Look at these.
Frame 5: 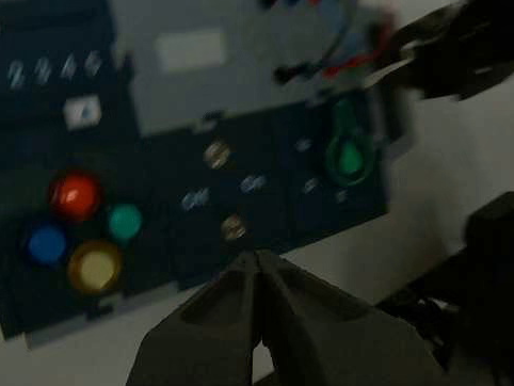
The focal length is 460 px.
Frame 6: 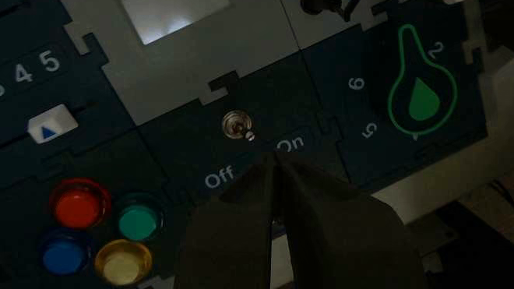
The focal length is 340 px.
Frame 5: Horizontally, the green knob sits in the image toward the left.
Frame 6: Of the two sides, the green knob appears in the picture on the right.
